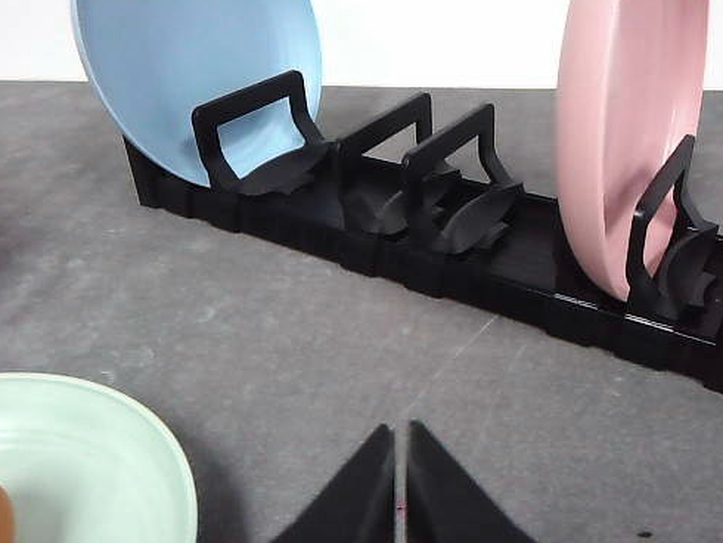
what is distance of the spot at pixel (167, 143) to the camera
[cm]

45 centimeters

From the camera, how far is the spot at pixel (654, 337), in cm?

31 centimeters

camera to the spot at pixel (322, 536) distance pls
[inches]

3 inches

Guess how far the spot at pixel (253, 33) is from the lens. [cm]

51 centimeters

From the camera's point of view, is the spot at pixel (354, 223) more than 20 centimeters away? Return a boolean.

True

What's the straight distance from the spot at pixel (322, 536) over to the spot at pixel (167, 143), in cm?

40 centimeters

